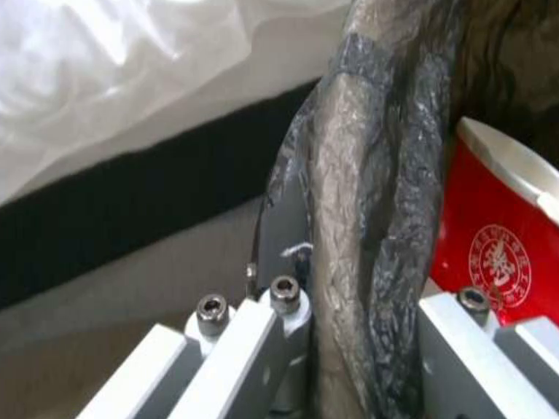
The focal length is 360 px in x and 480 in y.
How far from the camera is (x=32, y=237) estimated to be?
0.394 meters

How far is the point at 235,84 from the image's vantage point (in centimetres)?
39.3

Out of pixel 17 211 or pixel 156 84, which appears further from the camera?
pixel 17 211

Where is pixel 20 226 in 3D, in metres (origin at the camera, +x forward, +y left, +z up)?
(0.379, 0.284, -0.014)

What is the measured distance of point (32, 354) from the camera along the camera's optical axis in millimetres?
585

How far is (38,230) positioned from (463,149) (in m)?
0.424

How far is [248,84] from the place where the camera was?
402mm

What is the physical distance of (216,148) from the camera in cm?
44.1

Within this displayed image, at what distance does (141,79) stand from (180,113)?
88mm

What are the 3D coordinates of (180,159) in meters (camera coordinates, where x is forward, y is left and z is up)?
(0.427, 0.119, 0.045)

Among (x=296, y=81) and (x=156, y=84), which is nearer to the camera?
(x=156, y=84)

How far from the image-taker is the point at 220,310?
98 mm

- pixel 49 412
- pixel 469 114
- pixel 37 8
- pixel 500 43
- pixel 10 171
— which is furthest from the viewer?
pixel 49 412

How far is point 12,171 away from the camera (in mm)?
308

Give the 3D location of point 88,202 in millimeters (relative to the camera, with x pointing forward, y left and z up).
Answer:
(402, 220, 6)

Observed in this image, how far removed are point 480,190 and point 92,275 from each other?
508mm

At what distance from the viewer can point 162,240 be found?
50.3 centimetres

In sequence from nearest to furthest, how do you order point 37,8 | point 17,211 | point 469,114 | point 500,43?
1. point 500,43
2. point 469,114
3. point 37,8
4. point 17,211

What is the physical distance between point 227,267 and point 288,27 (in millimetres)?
309

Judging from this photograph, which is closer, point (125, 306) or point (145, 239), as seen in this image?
point (145, 239)

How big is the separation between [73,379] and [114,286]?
14.0cm

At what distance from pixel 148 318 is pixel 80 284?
122 millimetres

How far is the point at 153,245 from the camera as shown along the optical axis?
508mm
